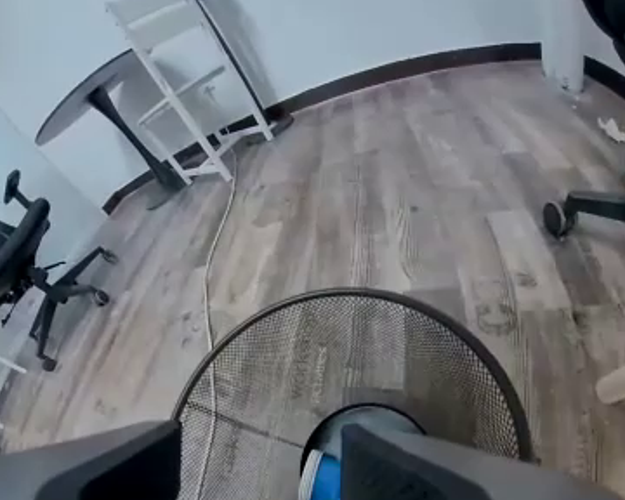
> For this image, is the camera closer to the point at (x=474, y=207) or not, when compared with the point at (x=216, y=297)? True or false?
True.
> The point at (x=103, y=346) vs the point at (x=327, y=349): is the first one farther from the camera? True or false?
True.
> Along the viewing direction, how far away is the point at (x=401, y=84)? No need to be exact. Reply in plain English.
1262 mm, roughly.
